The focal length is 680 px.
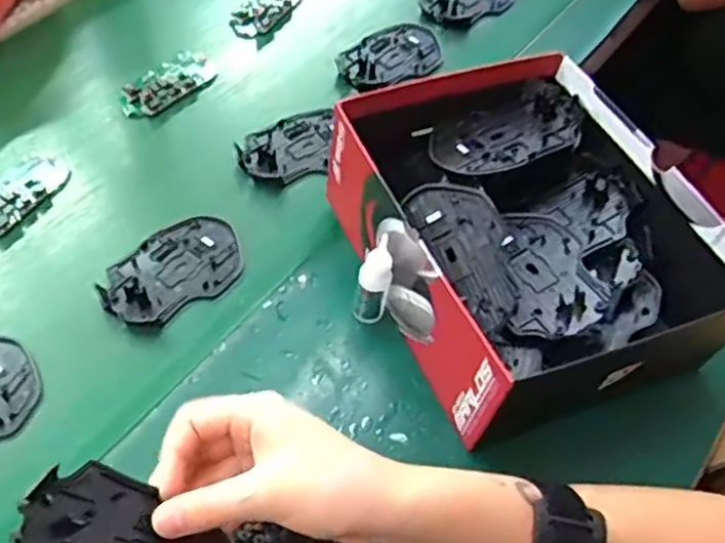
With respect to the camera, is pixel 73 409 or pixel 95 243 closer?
pixel 73 409

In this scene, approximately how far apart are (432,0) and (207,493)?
60.2 cm

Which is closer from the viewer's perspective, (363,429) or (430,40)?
(363,429)

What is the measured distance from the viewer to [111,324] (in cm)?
45.9

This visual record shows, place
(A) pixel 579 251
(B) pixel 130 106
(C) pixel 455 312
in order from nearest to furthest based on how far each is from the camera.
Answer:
(C) pixel 455 312 → (A) pixel 579 251 → (B) pixel 130 106

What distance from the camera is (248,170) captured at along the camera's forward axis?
0.571m

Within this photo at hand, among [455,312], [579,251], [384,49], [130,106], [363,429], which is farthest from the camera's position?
[384,49]

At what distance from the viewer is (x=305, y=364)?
17.84 inches

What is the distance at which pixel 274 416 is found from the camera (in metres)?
0.337

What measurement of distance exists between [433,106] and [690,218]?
19.9cm

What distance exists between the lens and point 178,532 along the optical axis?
0.301 meters

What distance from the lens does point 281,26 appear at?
728mm

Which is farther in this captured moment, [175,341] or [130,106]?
[130,106]

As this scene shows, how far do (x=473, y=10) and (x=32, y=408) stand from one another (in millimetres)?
576

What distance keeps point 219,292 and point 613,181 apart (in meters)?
0.296

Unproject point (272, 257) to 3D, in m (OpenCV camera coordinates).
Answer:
(-0.070, -0.009, 0.519)

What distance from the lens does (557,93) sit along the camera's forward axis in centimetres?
54.8

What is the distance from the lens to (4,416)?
1.339ft

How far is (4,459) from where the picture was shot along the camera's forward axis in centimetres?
39.1

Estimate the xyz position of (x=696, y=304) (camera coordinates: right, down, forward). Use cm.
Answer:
(21.9, 2.5, 47.3)

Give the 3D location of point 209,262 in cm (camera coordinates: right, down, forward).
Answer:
(-11.6, -0.6, 50.8)

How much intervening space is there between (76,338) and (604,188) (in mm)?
390

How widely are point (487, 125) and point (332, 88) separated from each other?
192mm
